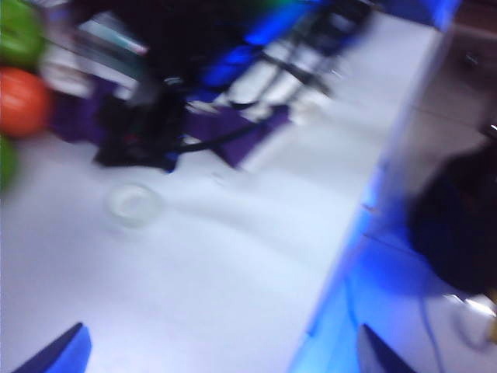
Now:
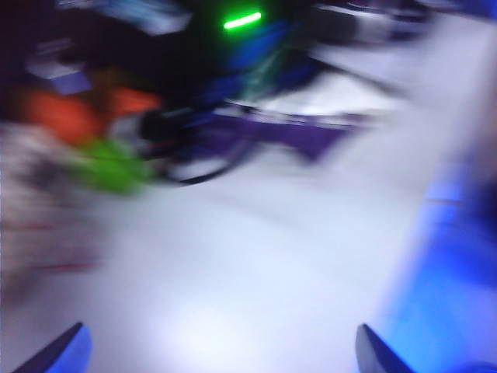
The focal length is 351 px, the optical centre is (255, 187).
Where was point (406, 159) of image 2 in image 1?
[325, 156]
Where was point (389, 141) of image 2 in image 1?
[307, 137]
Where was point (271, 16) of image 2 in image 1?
moved
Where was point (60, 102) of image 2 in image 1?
out of view
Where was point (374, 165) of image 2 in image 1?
[292, 163]
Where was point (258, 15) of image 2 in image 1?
moved
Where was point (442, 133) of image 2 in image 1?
[360, 129]
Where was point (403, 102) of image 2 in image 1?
[320, 96]
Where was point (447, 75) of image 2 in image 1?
[364, 71]
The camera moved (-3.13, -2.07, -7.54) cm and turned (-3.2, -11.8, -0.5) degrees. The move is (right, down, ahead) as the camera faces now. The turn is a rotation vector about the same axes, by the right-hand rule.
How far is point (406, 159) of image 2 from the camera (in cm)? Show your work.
In image 1: (325, 156)
Lens distortion: small
Without the rotation = (325, 156) rotated by (3.2, 11.8, 0.5) degrees = (406, 134)
Parallax in y = 134 − 159 = -25 px
Pixels from centre = 134 − 187 = -53 px
Depth = (focal length × move down − pixels from centre × move ahead) ÷ parallax = (351 × (-2.07) − (-53) × (-7.54)) ÷ (-25) = (-726.57 − 399.62) ÷ (-25) = -1126.19 ÷ (-25) = 45.0 cm
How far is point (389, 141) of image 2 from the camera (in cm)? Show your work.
In image 1: (307, 137)
Lens distortion: small
Without the rotation = (307, 137) rotated by (3.2, 11.8, 0.5) degrees = (386, 114)
Parallax in y = 114 − 141 = -27 px
Pixels from centre = 114 − 187 = -73 px
Depth = (focal length × move down − pixels from centre × move ahead) ÷ parallax = (351 × (-2.07) − (-73) × (-7.54)) ÷ (-27) = (-726.57 − 550.42) ÷ (-27) = -1276.99 ÷ (-27) = 47.3 cm
